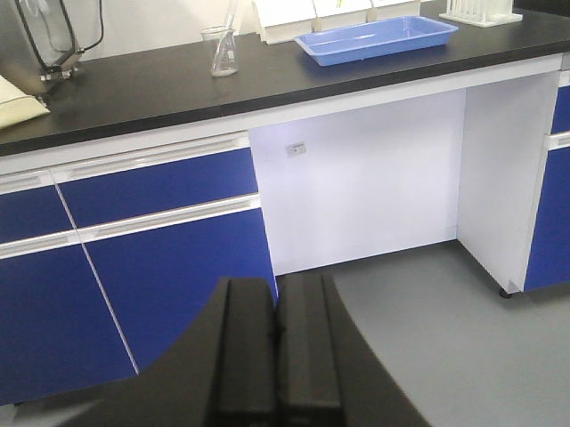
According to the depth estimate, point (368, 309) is 132.6 centimetres from the camera.
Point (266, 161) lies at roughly 128.8 centimetres from the camera.
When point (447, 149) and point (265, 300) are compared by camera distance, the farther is point (447, 149).
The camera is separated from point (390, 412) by 6.7 centimetres.
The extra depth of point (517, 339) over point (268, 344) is 107.7 centimetres.
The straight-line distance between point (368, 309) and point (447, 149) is 54.5 centimetres.
